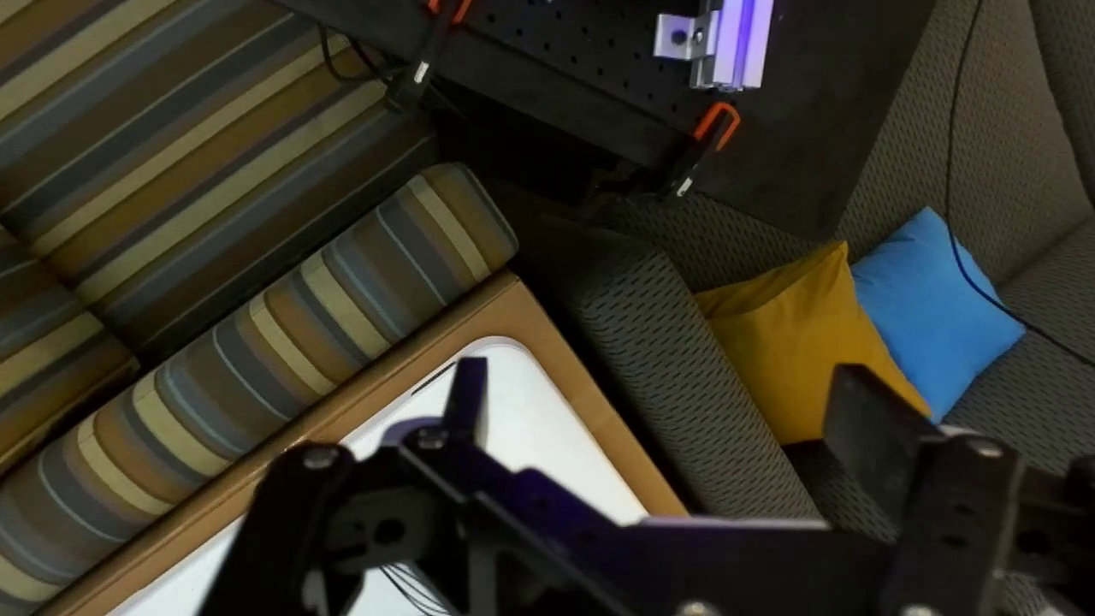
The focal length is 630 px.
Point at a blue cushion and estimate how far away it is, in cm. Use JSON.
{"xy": [944, 330], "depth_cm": 88.8}
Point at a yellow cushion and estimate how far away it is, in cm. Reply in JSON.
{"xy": [789, 322], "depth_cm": 81.4}
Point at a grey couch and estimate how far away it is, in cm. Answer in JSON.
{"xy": [1021, 61], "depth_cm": 99.8}
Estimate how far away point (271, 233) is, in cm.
79.3
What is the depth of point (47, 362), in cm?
66.9
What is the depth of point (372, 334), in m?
0.650
